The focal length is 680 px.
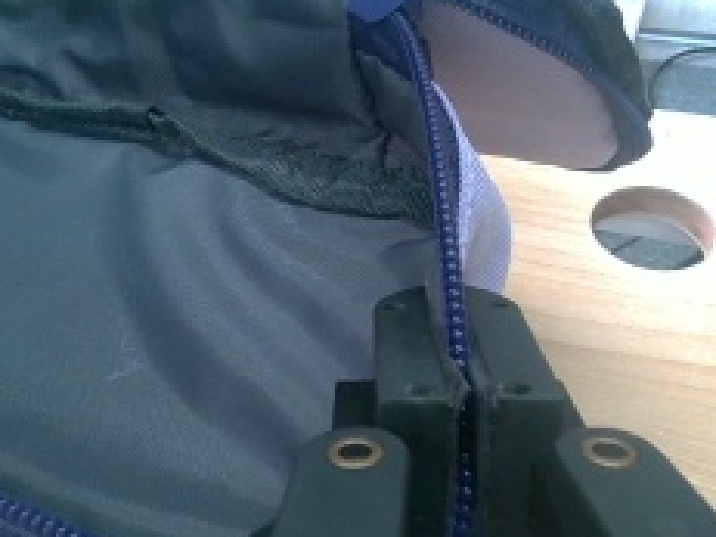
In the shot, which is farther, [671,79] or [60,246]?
[671,79]

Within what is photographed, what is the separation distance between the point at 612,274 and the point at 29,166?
20.3 centimetres

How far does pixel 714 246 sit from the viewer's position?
0.263m

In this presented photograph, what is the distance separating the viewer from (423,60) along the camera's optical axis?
0.137 m

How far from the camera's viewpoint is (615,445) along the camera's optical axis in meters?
0.071

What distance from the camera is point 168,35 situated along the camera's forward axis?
17.9cm

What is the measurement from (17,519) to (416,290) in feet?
0.219

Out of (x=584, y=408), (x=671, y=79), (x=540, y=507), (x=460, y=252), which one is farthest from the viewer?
(x=671, y=79)

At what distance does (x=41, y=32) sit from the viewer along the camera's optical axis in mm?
190

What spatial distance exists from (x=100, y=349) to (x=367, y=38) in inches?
3.49

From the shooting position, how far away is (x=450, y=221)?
10.8cm

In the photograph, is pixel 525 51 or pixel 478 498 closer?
pixel 478 498

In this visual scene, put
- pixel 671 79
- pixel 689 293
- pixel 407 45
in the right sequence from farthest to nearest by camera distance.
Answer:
pixel 671 79, pixel 689 293, pixel 407 45

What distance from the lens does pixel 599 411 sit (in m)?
0.218

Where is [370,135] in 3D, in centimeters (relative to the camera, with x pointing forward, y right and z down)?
(17.0, 0.3, -3.3)

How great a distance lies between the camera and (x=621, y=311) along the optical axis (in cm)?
24.6

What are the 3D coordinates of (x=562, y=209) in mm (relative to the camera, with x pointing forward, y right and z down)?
(286, 87, -25)

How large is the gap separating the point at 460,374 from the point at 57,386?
76 millimetres

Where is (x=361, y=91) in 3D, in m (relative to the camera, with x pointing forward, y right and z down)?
(0.167, 0.001, -0.043)

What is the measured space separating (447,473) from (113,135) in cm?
14.1

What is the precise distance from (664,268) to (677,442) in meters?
0.084

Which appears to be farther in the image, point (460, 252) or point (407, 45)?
point (407, 45)

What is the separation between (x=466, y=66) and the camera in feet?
0.516
